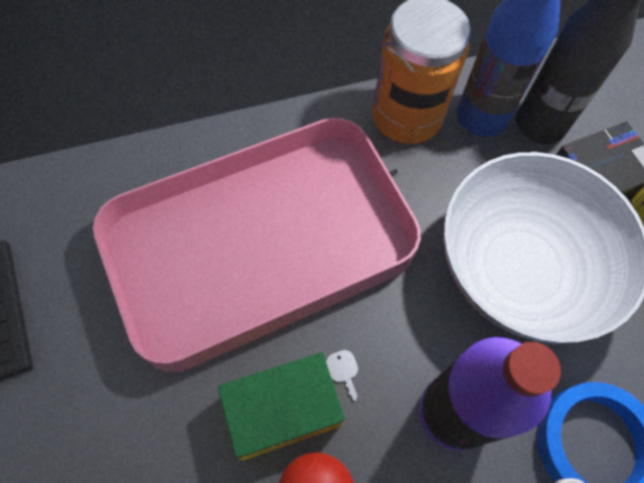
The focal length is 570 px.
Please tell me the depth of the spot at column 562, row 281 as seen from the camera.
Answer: Estimated at 55.5 centimetres.
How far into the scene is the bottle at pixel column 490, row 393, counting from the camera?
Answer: About 35.6 centimetres from the camera.
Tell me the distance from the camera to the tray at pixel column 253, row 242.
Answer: Around 56.5 centimetres.
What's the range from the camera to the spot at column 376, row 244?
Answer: About 56.8 centimetres from the camera.
